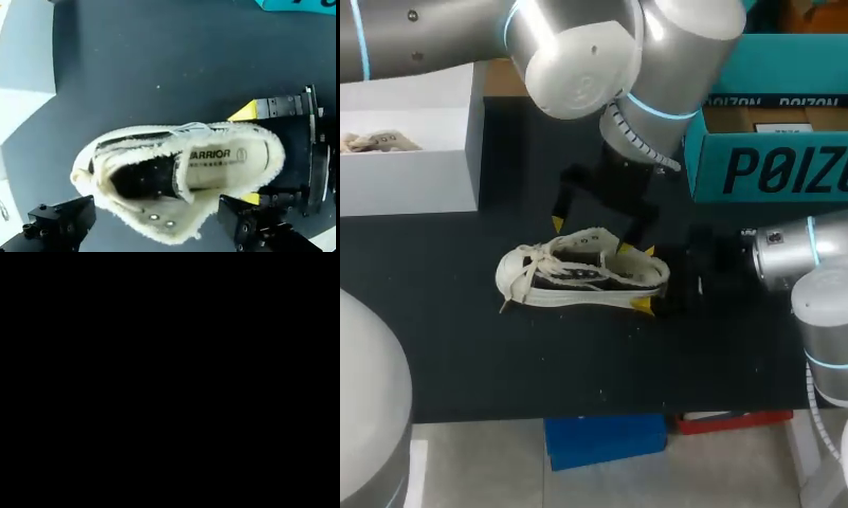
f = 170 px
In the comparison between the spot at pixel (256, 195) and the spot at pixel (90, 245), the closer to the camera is the spot at pixel (256, 195).
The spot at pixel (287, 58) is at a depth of 18 cm.
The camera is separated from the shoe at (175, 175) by 14 cm.
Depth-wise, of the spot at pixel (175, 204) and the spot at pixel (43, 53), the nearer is the spot at pixel (175, 204).
